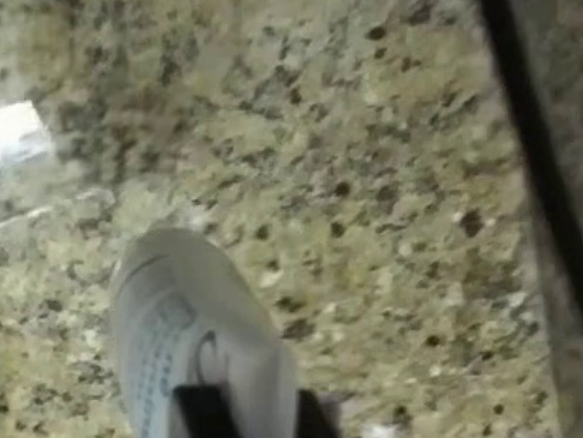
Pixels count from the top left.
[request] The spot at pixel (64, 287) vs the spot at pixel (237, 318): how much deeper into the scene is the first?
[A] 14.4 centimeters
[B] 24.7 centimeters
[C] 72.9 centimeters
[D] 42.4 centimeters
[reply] B
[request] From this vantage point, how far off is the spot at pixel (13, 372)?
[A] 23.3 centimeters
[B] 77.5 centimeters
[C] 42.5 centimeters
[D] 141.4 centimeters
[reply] C
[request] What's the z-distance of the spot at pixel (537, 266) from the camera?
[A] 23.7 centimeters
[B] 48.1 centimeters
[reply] B
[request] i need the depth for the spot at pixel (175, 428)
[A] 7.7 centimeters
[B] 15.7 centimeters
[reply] B
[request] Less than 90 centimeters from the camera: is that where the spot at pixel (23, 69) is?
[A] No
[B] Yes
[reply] B
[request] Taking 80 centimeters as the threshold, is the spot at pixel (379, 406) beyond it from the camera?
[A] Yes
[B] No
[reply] B
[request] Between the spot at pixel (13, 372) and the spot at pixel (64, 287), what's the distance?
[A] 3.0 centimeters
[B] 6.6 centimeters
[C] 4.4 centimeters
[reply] C
